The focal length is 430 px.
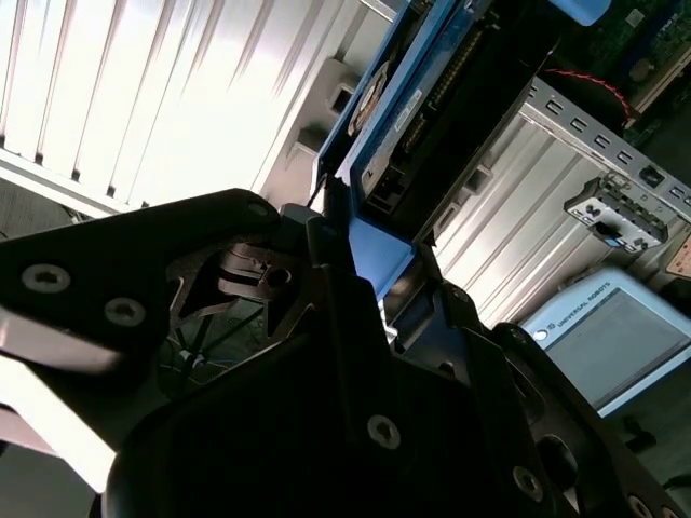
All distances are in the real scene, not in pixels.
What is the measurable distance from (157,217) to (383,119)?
89 millimetres

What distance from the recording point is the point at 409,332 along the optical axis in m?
0.13

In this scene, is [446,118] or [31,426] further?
[446,118]

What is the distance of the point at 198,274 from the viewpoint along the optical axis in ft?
0.33

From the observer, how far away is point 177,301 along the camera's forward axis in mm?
91

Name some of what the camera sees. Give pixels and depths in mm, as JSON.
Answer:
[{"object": "disk", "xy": [432, 97], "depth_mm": 127}, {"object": "teach pendant", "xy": [605, 335], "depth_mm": 562}]

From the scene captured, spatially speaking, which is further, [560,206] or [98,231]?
[560,206]

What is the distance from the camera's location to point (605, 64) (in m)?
0.40

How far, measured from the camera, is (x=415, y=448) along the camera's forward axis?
6.6 cm

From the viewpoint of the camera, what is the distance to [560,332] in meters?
0.55

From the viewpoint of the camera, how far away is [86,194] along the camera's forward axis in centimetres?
48.7

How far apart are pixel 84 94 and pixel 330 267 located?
45.8 centimetres

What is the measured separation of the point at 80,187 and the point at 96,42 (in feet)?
0.53

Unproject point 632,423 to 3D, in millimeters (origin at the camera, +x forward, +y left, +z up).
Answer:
(1874, -1279, -739)

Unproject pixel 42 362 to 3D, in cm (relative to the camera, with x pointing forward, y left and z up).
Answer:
(6.3, 4.5, -1.6)

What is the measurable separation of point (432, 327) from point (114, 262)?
79mm

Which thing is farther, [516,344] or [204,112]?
[204,112]

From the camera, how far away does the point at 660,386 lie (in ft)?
5.79
